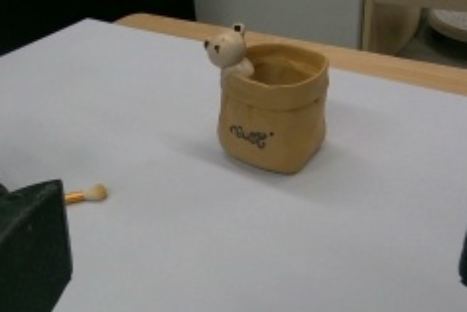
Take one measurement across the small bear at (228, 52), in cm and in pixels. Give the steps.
Physical size: about 2.4 cm
Edges: (209, 57), (244, 49)
Size in the image = sqrt((244 - 209)^2 + (57 - 49)^2) = 36 px
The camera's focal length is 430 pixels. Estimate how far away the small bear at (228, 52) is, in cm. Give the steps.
Distance from the camera = focal length * physical size / size in the image = 430 * 2.4 / 36 = 28.7 cm
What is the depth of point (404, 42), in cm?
187.1
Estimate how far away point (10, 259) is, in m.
0.069
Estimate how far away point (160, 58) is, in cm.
53.2
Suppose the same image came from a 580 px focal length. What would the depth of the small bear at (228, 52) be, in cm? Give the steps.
Distance from the camera = focal length * physical size / size in the image = 580 * 2.4 / 36 = 38.7 cm
